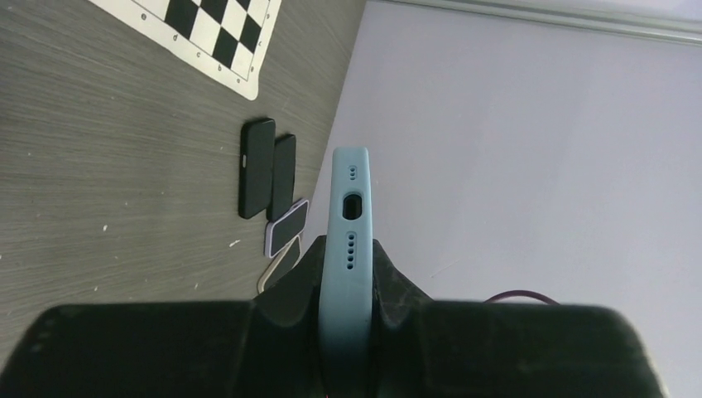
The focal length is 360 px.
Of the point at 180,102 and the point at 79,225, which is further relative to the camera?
the point at 180,102

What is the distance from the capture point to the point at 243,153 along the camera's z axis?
0.508m

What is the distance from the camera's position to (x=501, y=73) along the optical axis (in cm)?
75.7

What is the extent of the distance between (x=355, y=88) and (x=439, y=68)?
0.193 metres

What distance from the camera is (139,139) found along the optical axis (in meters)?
0.345

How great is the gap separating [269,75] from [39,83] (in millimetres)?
308

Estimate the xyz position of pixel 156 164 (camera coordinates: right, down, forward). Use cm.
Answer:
(-20.4, -3.7, 37.1)

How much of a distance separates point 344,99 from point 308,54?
22.8cm

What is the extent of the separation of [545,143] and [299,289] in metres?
0.783

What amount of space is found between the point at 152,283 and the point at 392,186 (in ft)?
1.753

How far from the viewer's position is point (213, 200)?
480 mm

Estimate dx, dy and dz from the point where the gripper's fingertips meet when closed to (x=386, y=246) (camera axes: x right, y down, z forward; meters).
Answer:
(0.084, 0.089, 0.674)

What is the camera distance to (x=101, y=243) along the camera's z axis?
336 millimetres

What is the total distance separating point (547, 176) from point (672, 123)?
239mm

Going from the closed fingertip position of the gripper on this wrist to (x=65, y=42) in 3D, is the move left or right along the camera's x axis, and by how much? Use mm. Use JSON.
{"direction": "left", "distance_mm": 208}

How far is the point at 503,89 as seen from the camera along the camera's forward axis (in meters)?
0.756

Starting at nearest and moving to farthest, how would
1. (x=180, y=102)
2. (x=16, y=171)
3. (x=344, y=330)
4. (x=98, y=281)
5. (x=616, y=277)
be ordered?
(x=344, y=330) < (x=16, y=171) < (x=98, y=281) < (x=180, y=102) < (x=616, y=277)

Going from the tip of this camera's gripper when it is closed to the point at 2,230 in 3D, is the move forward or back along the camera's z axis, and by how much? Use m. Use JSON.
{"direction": "forward", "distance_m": 0.107}

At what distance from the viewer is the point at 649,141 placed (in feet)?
2.267

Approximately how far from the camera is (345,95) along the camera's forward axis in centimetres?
84.0

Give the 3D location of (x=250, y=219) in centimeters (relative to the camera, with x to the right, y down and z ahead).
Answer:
(-16.6, 3.2, 58.9)

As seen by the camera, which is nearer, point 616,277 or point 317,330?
point 317,330

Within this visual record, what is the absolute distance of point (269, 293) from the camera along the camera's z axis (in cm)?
8.8

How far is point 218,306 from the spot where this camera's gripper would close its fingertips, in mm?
113

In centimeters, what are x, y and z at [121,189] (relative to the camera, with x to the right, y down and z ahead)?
(-22.0, -1.0, 34.0)

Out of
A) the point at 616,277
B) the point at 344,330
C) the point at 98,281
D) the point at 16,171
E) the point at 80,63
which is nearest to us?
the point at 344,330

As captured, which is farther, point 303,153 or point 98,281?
point 303,153
